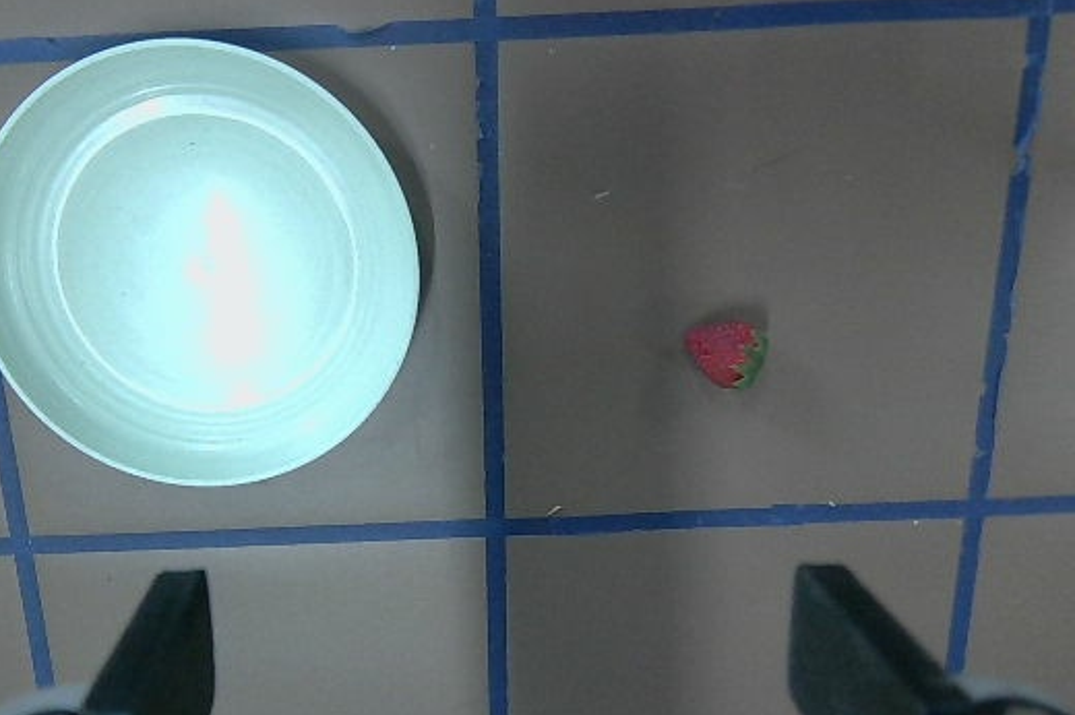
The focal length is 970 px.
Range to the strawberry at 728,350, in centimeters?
43.2
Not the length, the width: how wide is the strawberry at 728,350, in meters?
0.031
